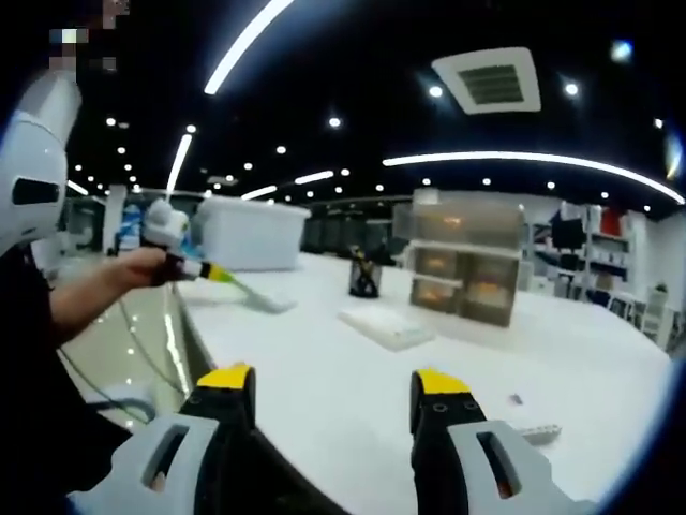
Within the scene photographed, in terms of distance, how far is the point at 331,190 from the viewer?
5.918 meters

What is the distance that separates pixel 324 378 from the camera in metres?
0.200

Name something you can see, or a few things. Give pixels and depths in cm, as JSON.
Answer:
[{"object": "pen holder", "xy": [366, 277], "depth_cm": 54.3}]

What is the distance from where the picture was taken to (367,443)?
118 millimetres

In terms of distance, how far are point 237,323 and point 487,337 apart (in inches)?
15.68

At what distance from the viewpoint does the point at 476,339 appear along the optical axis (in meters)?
0.299

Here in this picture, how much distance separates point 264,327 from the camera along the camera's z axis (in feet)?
1.006

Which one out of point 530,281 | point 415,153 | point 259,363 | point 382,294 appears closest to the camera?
point 259,363

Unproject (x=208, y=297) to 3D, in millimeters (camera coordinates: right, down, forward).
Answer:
(-260, 67, 408)

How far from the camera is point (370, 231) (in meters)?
5.797

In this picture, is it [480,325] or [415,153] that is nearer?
[480,325]

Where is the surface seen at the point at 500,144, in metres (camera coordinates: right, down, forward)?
(2.602, -1.921, 2.536)

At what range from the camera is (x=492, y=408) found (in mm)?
127

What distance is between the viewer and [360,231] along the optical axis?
5835 millimetres

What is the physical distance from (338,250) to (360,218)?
3.378 ft

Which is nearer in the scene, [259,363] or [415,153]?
[259,363]

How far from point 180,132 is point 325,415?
4.925 m

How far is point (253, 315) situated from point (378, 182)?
5.852 metres
